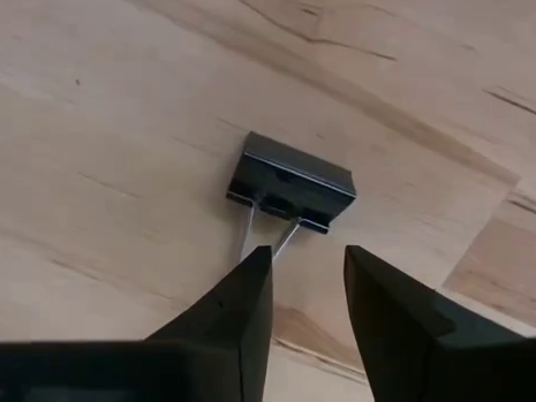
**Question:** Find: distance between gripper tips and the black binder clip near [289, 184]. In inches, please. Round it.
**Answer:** 1 inch

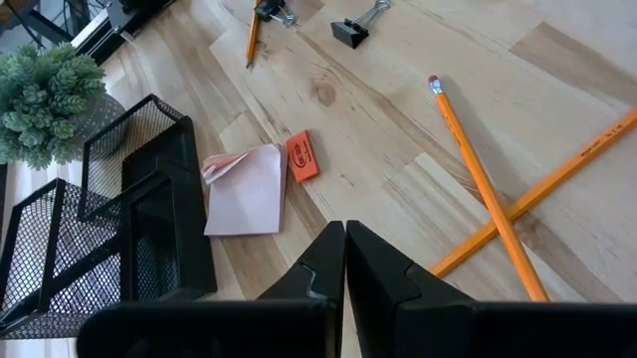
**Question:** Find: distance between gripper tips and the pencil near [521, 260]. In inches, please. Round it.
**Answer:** 5 inches

